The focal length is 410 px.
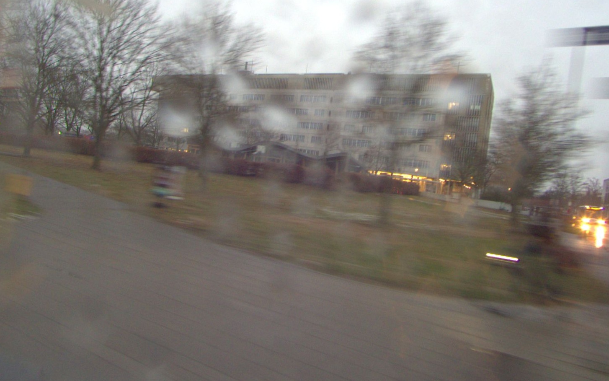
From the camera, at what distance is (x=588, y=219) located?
73092 mm

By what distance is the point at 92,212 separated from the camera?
908cm

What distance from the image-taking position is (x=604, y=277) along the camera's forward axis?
11.5 m

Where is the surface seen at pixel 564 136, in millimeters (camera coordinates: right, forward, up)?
(12947, 21258, 2576)

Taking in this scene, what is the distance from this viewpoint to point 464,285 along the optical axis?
25.4 feet

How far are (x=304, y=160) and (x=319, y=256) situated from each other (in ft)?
179

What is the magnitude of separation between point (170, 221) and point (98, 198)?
11.9 feet

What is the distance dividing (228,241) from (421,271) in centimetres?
385

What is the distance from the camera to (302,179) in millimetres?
41879

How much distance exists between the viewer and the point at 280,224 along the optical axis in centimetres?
1181

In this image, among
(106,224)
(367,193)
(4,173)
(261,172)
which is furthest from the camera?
(367,193)

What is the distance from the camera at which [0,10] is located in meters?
3.88

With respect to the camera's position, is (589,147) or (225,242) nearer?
(225,242)

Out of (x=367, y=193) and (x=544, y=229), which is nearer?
(x=544, y=229)

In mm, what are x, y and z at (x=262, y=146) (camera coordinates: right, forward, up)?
(-5375, 52189, 5406)

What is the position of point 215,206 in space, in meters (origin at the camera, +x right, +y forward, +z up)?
(-3.21, 14.77, -0.54)

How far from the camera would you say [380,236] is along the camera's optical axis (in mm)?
13450

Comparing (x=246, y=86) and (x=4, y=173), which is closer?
(x=4, y=173)

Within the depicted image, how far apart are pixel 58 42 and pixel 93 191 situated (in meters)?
9.46

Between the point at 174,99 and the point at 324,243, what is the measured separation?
5.22 m

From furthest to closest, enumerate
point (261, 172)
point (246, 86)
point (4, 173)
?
point (261, 172)
point (246, 86)
point (4, 173)

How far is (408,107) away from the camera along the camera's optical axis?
16.9 metres

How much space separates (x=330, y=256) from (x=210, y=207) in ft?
21.2
